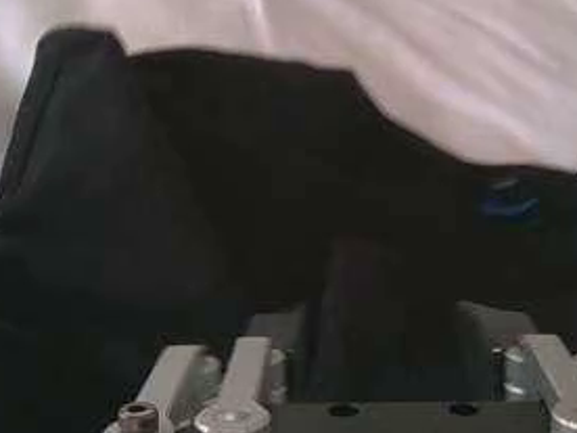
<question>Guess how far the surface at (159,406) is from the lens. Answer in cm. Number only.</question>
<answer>14.3</answer>
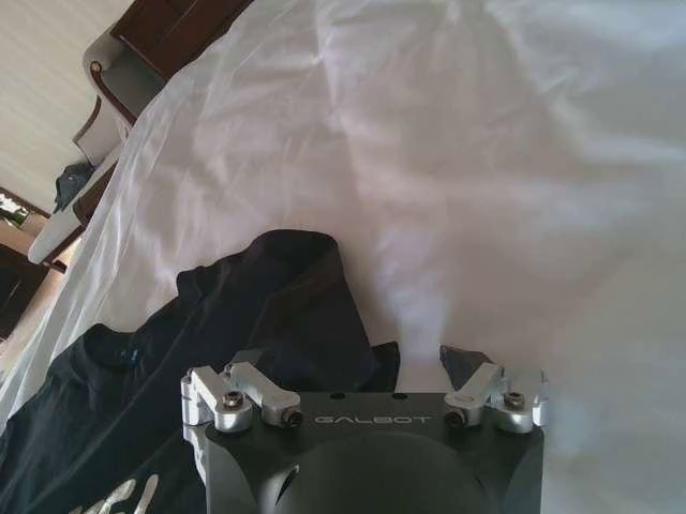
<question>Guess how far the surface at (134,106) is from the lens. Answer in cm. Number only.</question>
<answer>263.7</answer>
